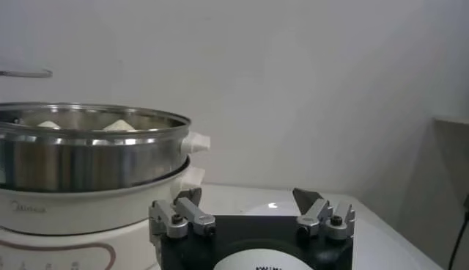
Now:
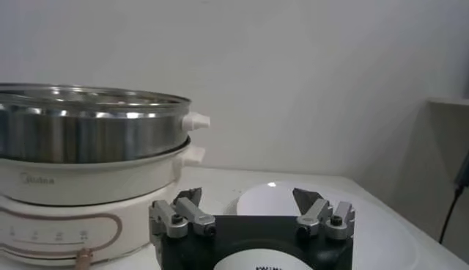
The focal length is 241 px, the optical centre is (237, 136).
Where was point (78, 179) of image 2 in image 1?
[71, 208]
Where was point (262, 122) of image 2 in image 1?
[264, 139]
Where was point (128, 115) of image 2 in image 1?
[126, 142]
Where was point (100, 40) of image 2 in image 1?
[102, 55]
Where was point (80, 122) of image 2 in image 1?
[75, 151]
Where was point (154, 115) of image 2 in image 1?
[153, 140]
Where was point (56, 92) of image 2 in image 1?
[54, 110]
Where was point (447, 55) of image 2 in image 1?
[452, 74]
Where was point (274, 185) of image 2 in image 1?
[275, 206]
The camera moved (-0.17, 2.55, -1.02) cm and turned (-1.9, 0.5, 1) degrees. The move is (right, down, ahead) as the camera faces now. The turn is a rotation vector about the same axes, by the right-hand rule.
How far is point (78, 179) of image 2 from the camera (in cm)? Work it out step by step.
In image 1: (71, 208)
Lens distortion: small
Corrected for the turn = (71, 208) rotated by (1.9, -0.5, -1) degrees = (71, 203)
Shift in y = 203 - 179 = 24 px
Pixels from centre = 203 - 136 = 67 px
Depth = (focal length * move down - pixels from centre * move ahead) / shift = (241 * 2.55 - 67 * (-1.02)) / 24 = (614.55 - (-68.34)) / 24 = 682.89 / 24 = 28.5 cm
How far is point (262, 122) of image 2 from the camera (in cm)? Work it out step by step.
In image 1: (264, 139)
Lens distortion: small
Corrected for the turn = (264, 139) rotated by (1.9, -0.5, -1) degrees = (262, 131)
Shift in y = 131 - 122 = 9 px, too small to triangulate
Depth ≈ 72.8 cm
